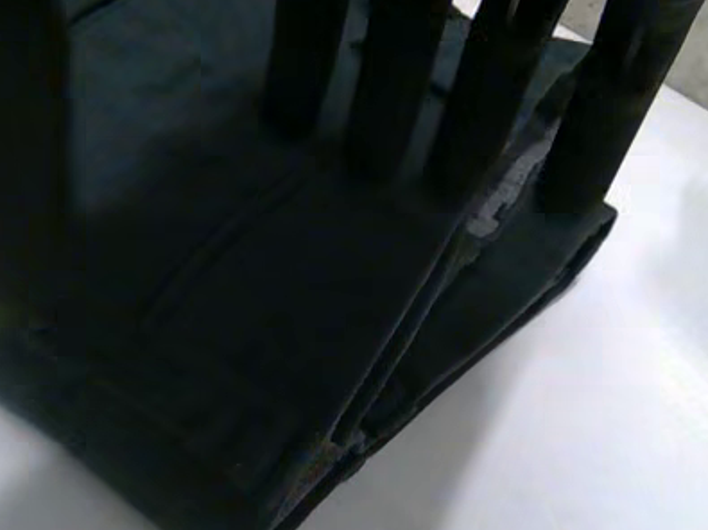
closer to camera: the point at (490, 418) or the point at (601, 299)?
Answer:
the point at (490, 418)
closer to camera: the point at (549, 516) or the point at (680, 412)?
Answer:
the point at (549, 516)
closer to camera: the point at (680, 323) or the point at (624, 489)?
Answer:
the point at (624, 489)
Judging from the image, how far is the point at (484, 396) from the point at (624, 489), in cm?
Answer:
4.3 cm
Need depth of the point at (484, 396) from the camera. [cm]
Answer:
19.2 cm
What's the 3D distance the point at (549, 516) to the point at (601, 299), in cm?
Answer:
11.0 cm
